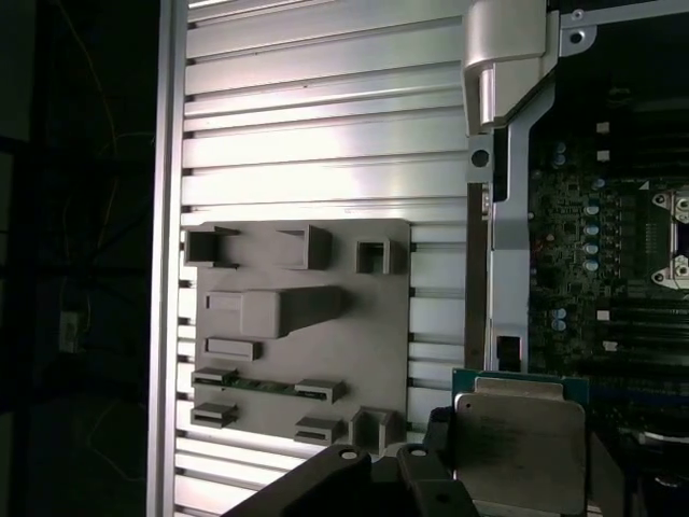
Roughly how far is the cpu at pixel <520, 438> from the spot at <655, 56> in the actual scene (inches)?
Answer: 7.8 inches.
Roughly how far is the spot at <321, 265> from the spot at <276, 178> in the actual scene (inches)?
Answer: 3.8 inches.
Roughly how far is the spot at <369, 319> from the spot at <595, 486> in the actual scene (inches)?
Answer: 9.2 inches.
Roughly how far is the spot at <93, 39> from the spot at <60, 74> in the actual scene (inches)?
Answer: 7.4 inches.
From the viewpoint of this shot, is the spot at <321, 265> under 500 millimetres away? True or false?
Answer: True.
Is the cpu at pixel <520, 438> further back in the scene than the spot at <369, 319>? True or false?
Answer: False.
